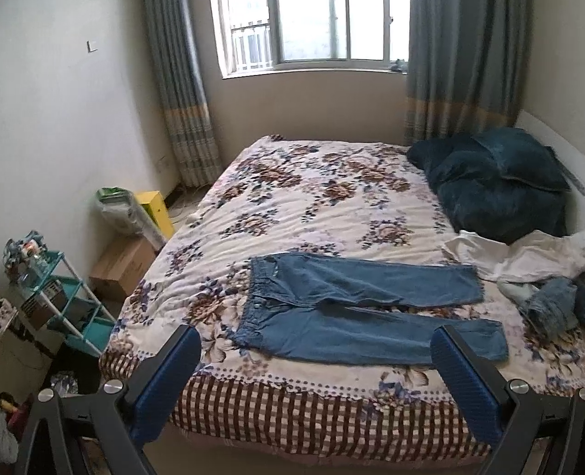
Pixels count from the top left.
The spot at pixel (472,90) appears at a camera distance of 50 in.
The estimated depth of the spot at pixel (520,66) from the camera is 40 in.
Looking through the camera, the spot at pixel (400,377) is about 23 in away.
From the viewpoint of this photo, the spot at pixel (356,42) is 58 in away.
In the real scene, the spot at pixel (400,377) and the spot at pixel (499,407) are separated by 25 in, point to point.
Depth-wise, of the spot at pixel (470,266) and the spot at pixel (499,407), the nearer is the spot at pixel (499,407).
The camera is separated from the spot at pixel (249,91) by 70 in.
